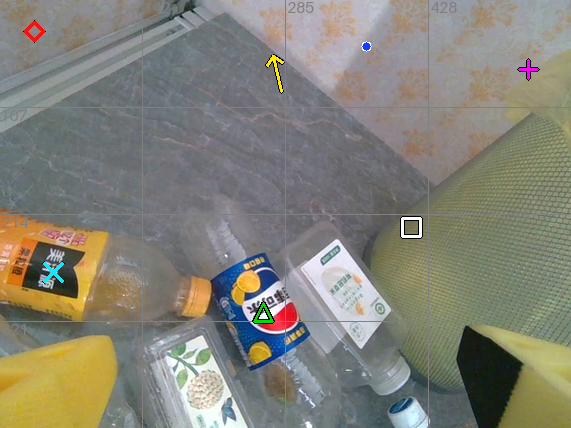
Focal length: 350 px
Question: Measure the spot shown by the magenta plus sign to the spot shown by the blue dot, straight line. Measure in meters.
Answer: 0.206 meters

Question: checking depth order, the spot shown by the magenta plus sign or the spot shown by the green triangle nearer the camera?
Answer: the spot shown by the green triangle

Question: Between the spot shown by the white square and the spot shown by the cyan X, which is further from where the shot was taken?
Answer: the spot shown by the white square

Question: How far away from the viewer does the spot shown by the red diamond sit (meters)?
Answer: 0.363 meters

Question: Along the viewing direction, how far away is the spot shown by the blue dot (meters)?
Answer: 0.495 meters

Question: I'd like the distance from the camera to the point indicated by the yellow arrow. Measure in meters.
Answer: 0.543 meters

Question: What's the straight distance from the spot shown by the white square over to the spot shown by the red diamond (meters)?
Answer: 0.443 meters

